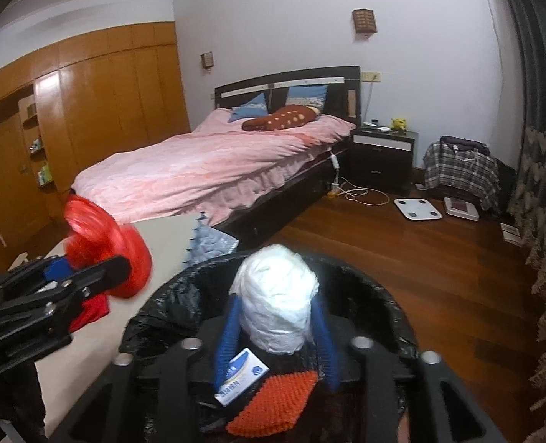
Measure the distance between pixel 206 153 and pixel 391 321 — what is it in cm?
116.2

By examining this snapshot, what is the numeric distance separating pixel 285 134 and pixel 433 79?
1.361 meters

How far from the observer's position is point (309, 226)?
139.8cm

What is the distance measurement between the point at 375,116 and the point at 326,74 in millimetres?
599

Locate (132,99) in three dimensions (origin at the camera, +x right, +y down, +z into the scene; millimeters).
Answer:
(-2043, -1825, 2653)

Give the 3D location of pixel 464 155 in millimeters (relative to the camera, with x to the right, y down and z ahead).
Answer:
(1361, -505, 1229)

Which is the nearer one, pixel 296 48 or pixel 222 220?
pixel 222 220

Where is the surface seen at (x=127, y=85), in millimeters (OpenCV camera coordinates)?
(-2093, -2011, 2502)

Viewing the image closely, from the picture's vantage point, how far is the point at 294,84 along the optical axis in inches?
81.57

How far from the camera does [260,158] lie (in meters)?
1.171

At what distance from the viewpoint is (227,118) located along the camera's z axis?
2.417m

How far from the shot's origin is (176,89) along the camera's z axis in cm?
317.0

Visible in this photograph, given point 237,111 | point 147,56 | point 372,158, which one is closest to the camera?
point 372,158

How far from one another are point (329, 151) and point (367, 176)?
0.389 m

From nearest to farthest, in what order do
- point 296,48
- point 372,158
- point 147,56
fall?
point 372,158 < point 296,48 < point 147,56

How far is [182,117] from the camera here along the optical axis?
3436 millimetres

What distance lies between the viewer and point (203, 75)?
2868mm

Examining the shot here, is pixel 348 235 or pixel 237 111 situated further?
pixel 237 111

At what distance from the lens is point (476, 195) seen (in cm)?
127.2

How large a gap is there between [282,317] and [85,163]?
138.27 inches

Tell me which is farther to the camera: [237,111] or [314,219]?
[237,111]

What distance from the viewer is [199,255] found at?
53.9 centimetres

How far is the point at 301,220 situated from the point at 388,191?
80.1cm
